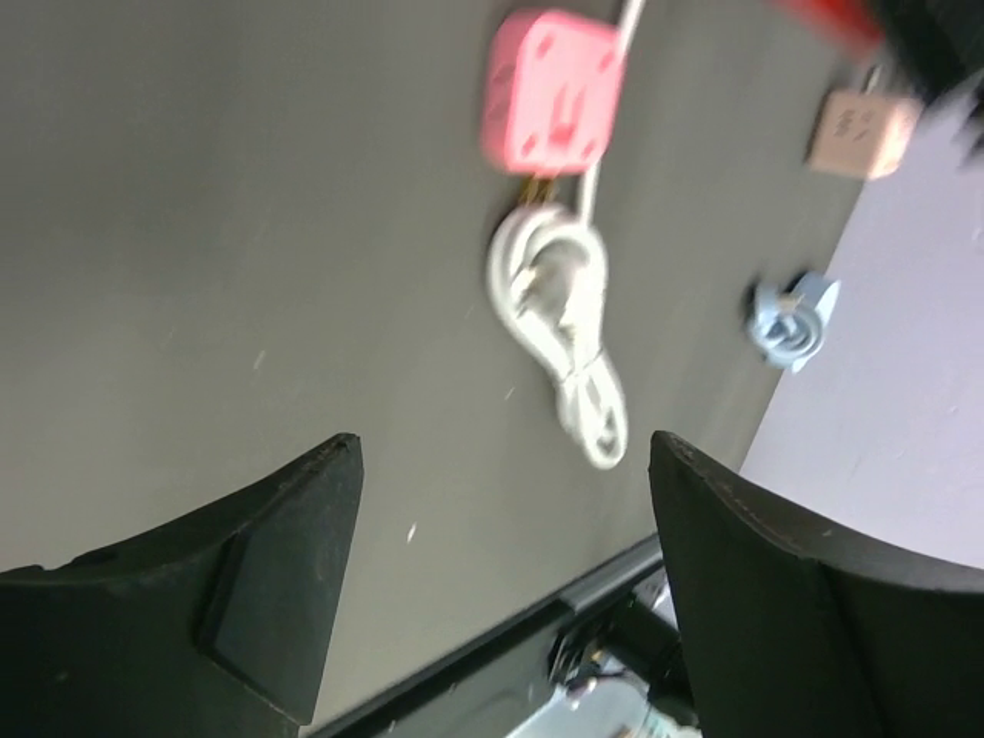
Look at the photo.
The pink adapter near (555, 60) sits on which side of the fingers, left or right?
right
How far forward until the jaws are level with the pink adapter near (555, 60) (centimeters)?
15.5 centimeters
